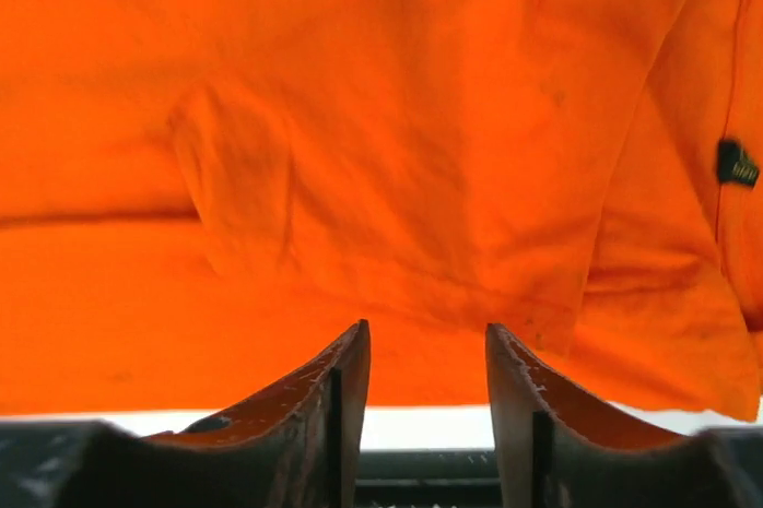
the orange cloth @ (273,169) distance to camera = 0.203 m
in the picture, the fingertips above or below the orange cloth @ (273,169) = below
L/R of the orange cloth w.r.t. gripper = left
